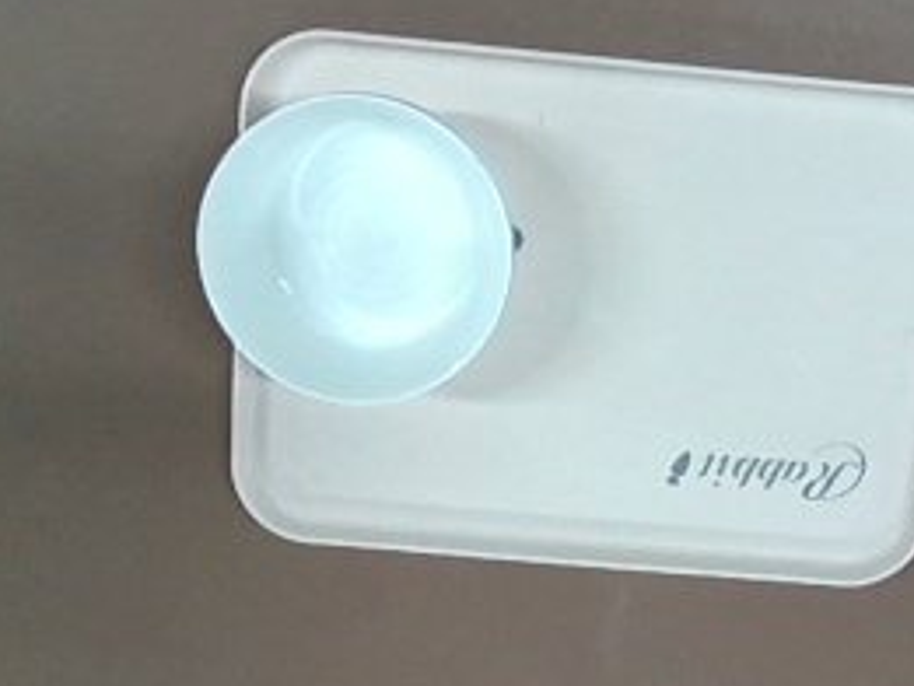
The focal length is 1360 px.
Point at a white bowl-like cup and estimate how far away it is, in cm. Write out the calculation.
Position in the image: (351, 211)
Edges: (197, 248), (509, 248)
Size in pixels = 509 - 197 = 312 px
True size ≈ 11.8 cm
Depth = focal length · true size / size in pixels = 1360 · 11.8 / 312 = 51.4 cm
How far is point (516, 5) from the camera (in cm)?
54.8
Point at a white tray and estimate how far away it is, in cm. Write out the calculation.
Position in the image: (709, 386)
Edges: (573, 560), (621, 61)
Size in pixels = √((621 - 573)² + (560 - 61)²) = 501 px
True size ≈ 21.9 cm
Depth = focal length · true size / size in pixels = 1360 · 21.9 / 501 = 59.4 cm
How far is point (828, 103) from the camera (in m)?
0.559
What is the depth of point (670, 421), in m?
0.593
